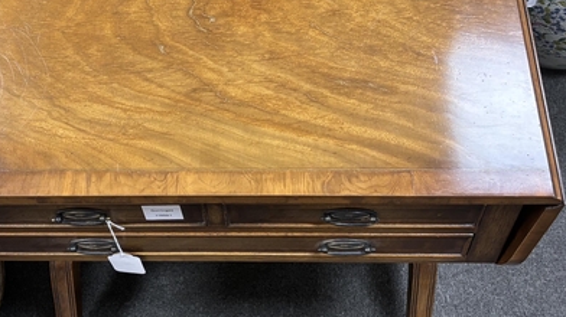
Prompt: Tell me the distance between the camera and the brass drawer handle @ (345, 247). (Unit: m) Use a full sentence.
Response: In camera coordinates, the brass drawer handle @ (345, 247) has a depth of 1.189 m.

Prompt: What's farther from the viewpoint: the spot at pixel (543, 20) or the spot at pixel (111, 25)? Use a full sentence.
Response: Comparing how far the spot at pixel (543, 20) and the spot at pixel (111, 25) are from the camera, the farther is the spot at pixel (543, 20).

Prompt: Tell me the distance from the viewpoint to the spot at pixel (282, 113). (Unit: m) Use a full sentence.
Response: The spot at pixel (282, 113) sits 1.124 m from the camera.

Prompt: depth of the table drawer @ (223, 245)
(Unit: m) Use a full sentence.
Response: The estimated depth of the table drawer @ (223, 245) from the camera is 1.203 m.

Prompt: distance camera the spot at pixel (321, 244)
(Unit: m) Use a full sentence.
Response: The distance between the lens and the spot at pixel (321, 244) is 1.190 m.

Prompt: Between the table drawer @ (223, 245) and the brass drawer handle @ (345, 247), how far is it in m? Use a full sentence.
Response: The vector from the brass drawer handle @ (345, 247) to the table drawer @ (223, 245) has a length of 0.136 m.

